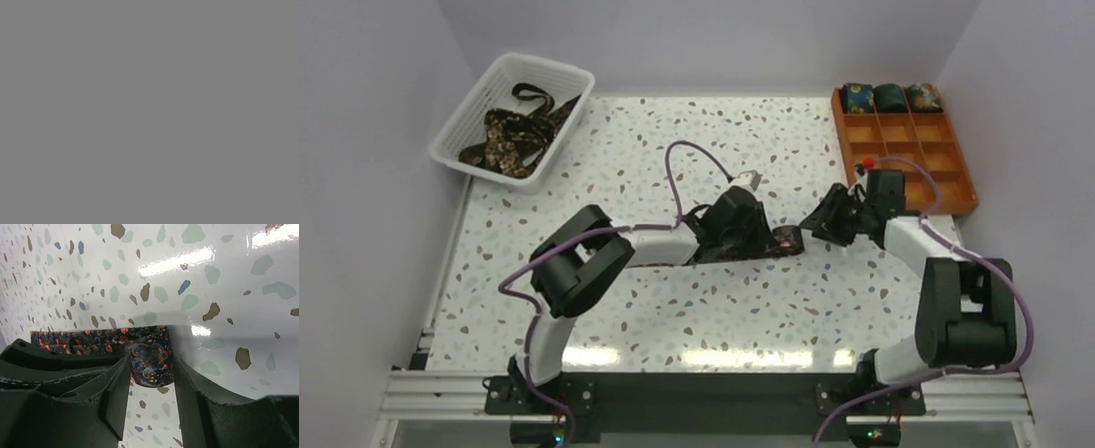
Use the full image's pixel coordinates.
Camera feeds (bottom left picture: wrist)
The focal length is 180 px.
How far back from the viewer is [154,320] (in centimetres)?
20.0

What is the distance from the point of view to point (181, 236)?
0.498 feet

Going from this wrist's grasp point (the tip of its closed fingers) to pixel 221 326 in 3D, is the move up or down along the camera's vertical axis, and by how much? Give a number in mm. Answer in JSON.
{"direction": "up", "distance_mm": 28}

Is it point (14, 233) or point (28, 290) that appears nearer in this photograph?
point (14, 233)

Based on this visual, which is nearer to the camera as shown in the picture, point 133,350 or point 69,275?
point 133,350

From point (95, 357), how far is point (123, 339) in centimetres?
4.0

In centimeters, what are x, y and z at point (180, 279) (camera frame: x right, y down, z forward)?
(2.4, -5.3, 16.6)

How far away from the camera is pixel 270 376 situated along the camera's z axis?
0.480 feet

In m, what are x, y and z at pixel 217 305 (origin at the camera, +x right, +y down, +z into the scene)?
(0.053, -0.028, 0.153)

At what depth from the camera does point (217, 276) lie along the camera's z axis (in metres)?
0.145

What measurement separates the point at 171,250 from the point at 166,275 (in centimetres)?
2.2

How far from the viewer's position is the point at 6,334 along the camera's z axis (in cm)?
62.2

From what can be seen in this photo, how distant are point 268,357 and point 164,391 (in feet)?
0.416

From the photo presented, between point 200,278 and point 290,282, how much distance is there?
0.062 metres

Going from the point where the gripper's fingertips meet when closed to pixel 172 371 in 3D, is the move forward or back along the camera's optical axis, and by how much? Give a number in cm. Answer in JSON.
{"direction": "forward", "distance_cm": 2.4}

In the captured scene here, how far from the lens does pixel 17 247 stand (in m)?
0.342

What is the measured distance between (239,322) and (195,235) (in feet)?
0.253

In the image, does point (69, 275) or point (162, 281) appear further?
point (69, 275)

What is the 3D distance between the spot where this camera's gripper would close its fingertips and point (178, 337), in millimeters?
52

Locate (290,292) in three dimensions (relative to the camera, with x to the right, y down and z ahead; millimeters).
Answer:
(91, -31, 120)

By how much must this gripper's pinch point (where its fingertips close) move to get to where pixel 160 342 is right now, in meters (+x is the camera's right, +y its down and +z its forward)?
(0.008, -0.015, 0.016)

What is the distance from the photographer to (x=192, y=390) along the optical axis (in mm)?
80

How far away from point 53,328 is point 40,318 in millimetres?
59

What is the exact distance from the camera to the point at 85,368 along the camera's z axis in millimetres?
198

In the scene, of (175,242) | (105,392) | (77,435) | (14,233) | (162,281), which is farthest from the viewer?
(14,233)

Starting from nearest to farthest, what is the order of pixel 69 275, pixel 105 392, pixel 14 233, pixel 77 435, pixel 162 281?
pixel 77 435, pixel 105 392, pixel 162 281, pixel 69 275, pixel 14 233

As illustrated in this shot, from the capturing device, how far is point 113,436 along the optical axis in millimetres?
90
